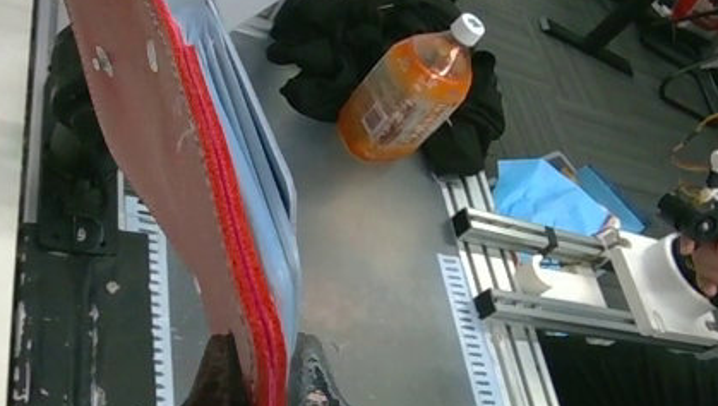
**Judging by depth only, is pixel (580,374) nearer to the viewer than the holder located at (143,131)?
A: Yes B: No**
B

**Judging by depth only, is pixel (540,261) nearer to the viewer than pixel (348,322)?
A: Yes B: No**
B

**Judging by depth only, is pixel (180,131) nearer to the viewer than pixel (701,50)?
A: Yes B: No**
A

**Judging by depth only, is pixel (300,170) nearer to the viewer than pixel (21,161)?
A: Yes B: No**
B

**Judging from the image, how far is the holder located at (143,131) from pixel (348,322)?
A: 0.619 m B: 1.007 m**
A

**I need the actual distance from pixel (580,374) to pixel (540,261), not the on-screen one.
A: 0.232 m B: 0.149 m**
A

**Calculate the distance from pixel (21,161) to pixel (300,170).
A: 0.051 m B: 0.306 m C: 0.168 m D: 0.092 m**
B

